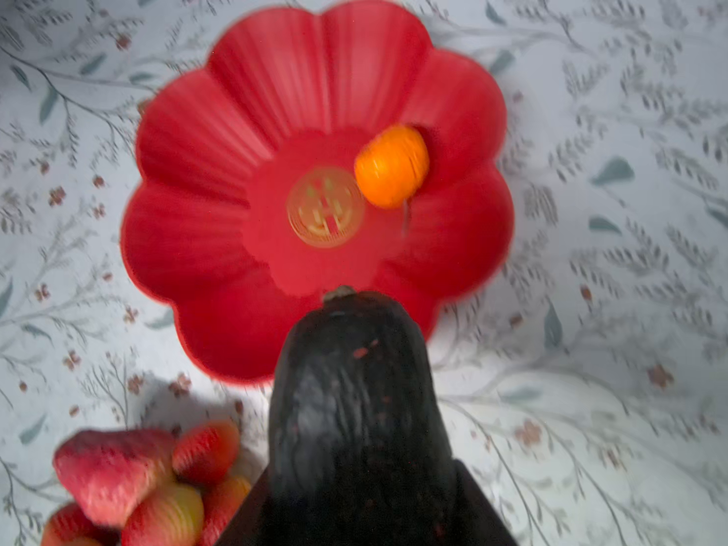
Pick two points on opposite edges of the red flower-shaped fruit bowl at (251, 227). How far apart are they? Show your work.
True size ≈ 25.0 cm
Edge pixels: (121, 233), (504, 129)
Apparent size = √((504 − 121)² + (233 − 129)²) = 397 px
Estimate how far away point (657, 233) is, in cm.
23.0
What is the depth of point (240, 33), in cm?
24.1
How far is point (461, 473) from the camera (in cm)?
8.4
